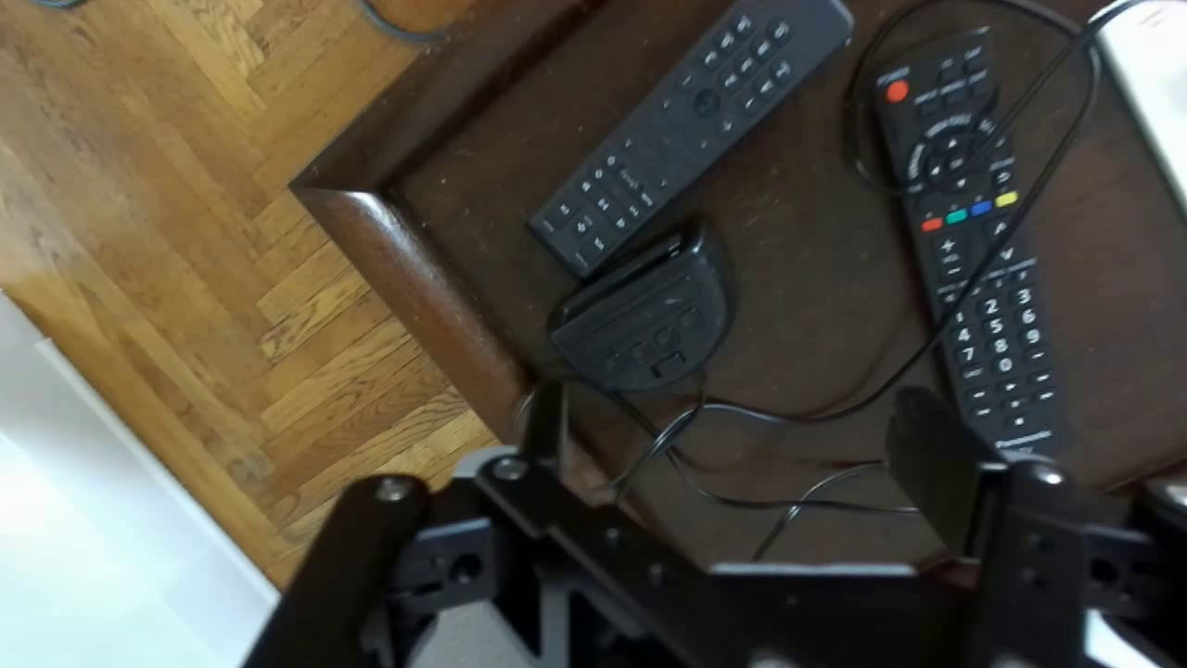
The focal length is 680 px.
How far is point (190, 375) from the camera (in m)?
1.308
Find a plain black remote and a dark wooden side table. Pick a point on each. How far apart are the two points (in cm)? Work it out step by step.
Plain black remote: pixel (691, 131), depth ≈ 32.2 cm
Dark wooden side table: pixel (436, 306), depth ≈ 37.8 cm
Offset across the image ≈ 15.6 cm
Depth offset = 37.8 − 32.2 = 5.6 cm
Total distance = √(offset across the image² + depth offset²) = √(15.6² + 5.6²) = 16.6 cm
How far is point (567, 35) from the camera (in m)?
0.336
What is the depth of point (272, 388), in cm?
129.0
